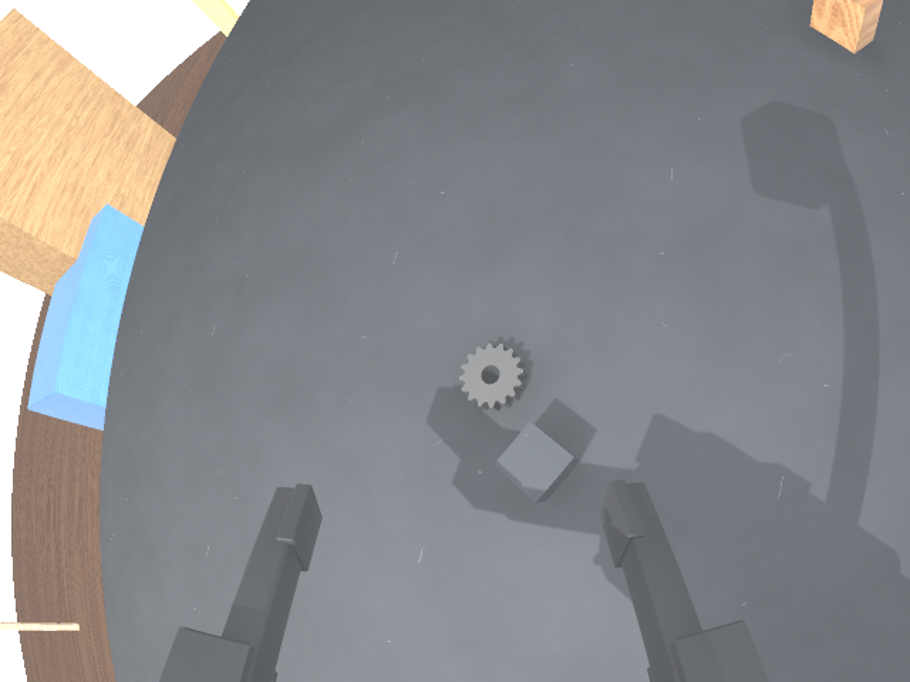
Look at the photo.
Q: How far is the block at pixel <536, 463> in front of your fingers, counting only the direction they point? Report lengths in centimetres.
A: 3.2
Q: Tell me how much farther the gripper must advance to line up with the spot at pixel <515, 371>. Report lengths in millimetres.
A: 78
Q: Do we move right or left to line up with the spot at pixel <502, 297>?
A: right
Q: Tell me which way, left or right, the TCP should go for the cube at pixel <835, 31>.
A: right
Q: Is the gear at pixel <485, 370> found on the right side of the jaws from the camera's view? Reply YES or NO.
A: YES
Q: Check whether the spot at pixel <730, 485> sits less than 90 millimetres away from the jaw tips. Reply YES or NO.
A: NO
